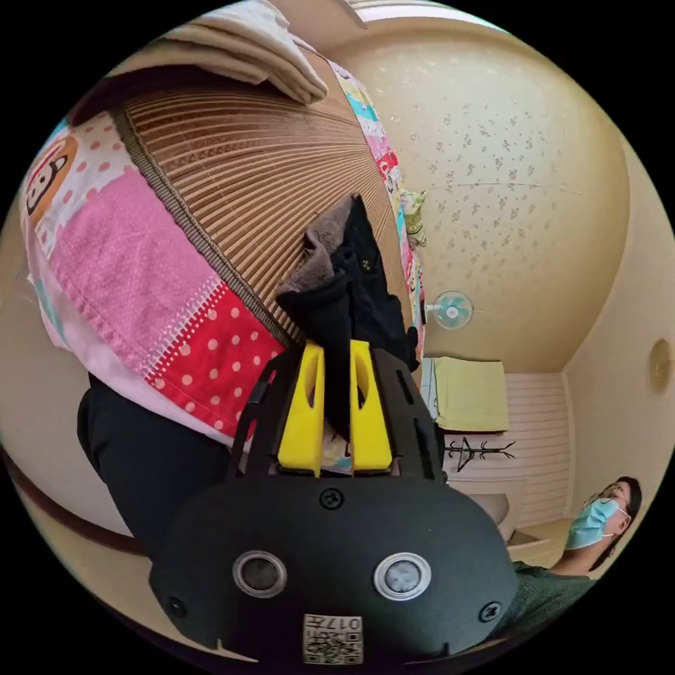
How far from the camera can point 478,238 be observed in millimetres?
1727

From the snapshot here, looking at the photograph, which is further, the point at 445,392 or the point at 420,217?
the point at 445,392

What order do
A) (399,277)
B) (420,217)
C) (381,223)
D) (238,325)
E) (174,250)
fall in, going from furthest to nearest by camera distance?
(420,217)
(399,277)
(381,223)
(238,325)
(174,250)

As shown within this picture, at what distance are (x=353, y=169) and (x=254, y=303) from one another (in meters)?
0.63

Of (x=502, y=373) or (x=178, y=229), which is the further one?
(x=502, y=373)

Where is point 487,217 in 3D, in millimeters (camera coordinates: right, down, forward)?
(1561, -1348, 1504)

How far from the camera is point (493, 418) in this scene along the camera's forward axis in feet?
8.43

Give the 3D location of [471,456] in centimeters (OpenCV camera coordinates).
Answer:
(213.8, 185.6, 253.1)

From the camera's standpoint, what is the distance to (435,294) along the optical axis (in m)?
2.51

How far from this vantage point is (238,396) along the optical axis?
0.653 ft

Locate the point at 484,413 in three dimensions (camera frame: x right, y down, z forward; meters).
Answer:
(2.385, 1.163, 2.669)

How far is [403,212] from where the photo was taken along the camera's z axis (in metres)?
1.49

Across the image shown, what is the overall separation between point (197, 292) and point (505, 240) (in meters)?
2.71

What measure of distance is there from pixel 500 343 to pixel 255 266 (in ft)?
12.41

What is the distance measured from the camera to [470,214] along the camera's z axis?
1.56m

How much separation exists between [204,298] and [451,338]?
350.2cm

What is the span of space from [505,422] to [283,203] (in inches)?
151.81

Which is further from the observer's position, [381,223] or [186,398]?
[381,223]

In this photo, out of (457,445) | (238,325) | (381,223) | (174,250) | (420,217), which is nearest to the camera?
(174,250)

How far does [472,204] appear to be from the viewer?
147.2 cm

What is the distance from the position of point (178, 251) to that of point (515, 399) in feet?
14.53

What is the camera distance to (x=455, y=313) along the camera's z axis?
2.16 m

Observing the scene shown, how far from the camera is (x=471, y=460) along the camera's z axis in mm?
2498
